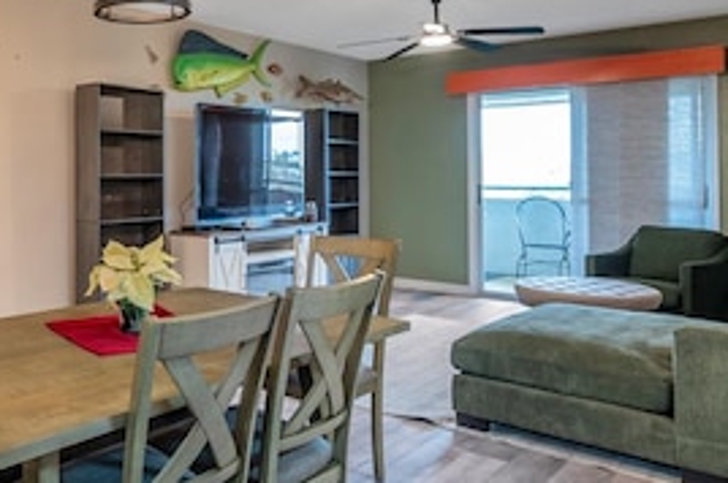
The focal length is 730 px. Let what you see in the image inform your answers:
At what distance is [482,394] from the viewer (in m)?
3.72

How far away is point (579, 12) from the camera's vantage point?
6.04 meters

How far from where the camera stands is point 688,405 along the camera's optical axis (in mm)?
3296

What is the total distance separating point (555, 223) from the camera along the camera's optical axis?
306 inches

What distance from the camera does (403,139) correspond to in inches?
304

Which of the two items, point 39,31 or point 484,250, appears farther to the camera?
point 484,250

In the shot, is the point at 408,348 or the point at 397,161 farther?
the point at 397,161

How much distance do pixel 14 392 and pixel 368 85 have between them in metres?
6.59

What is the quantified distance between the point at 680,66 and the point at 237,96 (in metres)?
3.49

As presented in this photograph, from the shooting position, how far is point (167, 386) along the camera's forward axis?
1.66 metres

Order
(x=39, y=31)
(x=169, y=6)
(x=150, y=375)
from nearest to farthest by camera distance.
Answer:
(x=150, y=375)
(x=169, y=6)
(x=39, y=31)

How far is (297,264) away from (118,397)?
4267 mm

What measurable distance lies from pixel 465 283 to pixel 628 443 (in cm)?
418

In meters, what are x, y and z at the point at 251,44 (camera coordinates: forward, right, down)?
(6.12, -0.98, -1.69)

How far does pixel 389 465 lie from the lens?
3.28m

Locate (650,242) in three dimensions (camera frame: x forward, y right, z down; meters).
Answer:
(6.52, 2.07, -0.04)

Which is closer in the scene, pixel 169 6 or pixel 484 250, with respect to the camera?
pixel 169 6

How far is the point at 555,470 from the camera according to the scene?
3385 mm

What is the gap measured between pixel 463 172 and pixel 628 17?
6.27 feet

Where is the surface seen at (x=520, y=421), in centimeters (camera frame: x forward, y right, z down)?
(366, 62, 78)

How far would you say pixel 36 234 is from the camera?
4319 millimetres

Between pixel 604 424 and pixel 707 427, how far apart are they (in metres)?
0.36

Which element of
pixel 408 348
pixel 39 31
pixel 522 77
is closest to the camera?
pixel 39 31
